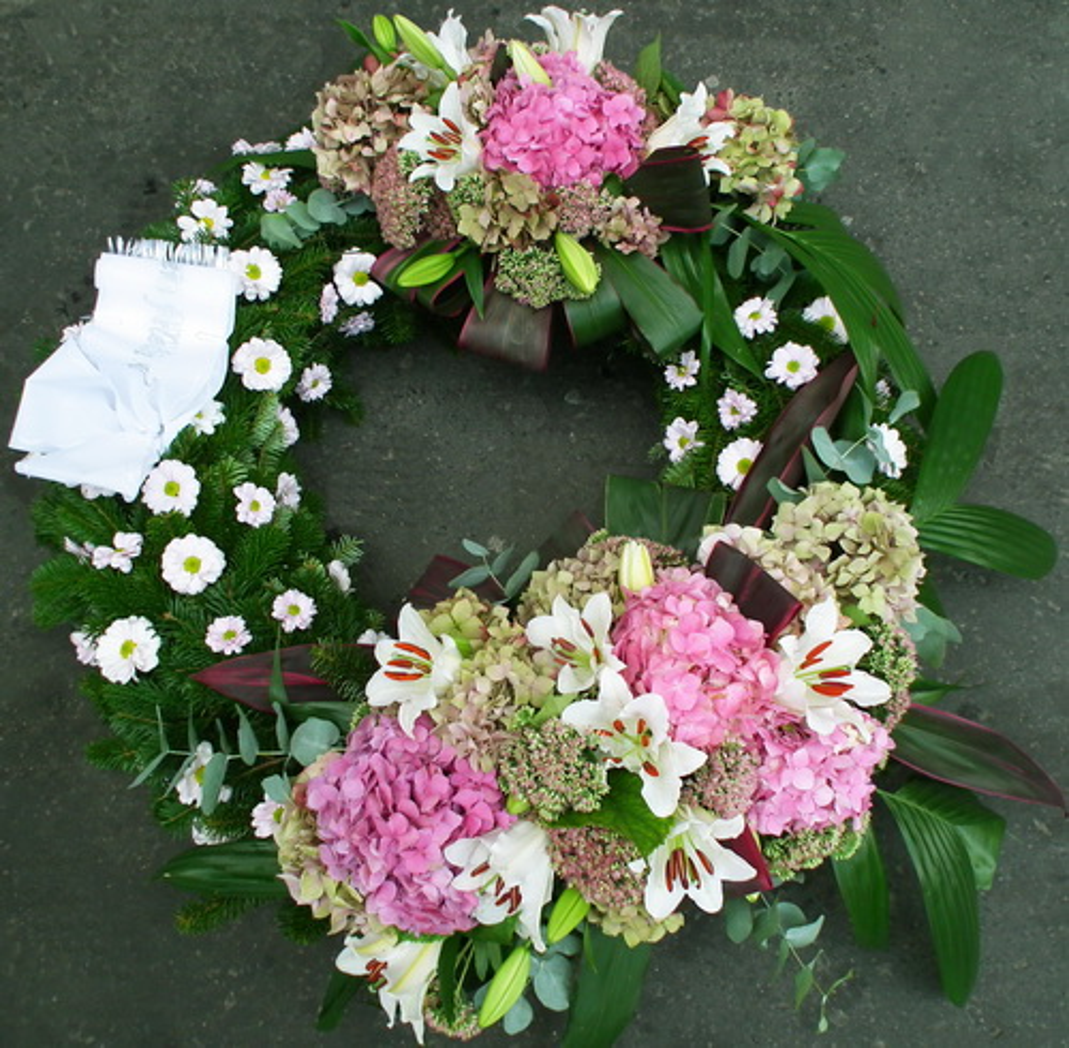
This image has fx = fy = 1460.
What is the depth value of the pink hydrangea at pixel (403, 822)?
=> Around 133.1 cm.
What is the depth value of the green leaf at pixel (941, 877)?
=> Around 161.8 cm.
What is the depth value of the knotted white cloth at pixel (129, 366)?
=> Around 162.2 cm.
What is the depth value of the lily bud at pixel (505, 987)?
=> Around 141.4 cm.
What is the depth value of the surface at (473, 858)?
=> Around 134.4 cm.
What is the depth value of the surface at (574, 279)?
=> Around 156.6 cm.
